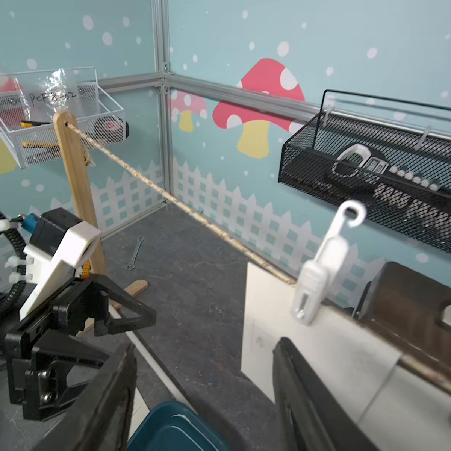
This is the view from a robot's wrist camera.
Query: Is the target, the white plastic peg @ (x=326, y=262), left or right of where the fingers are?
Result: Right.
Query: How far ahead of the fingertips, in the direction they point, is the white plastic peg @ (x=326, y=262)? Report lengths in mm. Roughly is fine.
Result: Around 59 millimetres.
